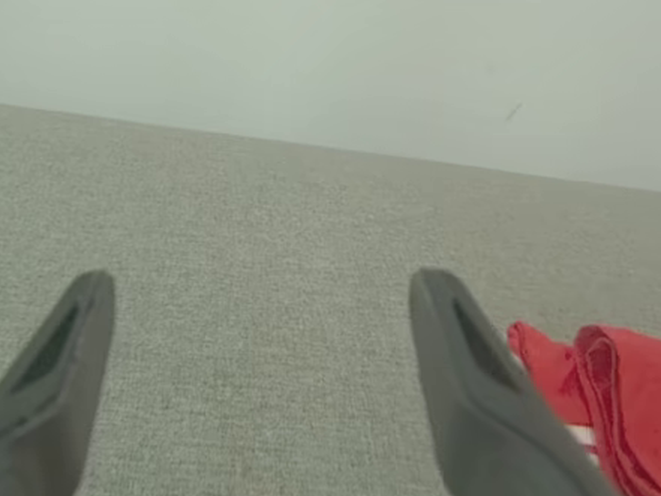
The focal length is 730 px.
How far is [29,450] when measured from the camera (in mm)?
76

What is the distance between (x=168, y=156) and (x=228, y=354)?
0.606ft

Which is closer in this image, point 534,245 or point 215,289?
point 215,289

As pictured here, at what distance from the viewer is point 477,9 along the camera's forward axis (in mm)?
631

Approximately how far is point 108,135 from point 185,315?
0.20 m

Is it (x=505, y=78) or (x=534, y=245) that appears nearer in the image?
(x=534, y=245)

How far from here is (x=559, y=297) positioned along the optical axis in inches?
13.80

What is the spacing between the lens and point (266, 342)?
278 mm

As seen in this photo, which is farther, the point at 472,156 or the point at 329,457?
the point at 472,156

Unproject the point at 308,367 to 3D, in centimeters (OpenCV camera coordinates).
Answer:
(-0.8, 4.5, 27.2)

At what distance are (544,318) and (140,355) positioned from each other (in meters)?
0.18

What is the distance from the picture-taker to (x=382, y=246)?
360 mm

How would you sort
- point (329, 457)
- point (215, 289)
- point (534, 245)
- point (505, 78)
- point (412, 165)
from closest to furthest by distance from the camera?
point (329, 457) < point (215, 289) < point (534, 245) < point (412, 165) < point (505, 78)

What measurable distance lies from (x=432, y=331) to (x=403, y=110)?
0.59 meters

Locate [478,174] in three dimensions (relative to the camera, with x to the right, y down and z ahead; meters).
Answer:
(0.095, -0.047, 0.485)

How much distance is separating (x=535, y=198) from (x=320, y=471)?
28.1 centimetres

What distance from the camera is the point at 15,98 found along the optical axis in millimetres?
609

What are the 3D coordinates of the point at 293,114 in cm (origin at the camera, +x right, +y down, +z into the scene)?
(-3.4, -11.9, 65.3)

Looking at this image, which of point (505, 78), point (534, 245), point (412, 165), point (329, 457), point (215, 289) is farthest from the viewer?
point (505, 78)

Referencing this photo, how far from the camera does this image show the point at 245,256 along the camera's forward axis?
1.069 feet

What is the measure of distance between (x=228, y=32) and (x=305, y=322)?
0.39 m

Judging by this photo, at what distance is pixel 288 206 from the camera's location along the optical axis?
0.38 m

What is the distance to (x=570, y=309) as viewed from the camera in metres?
0.34
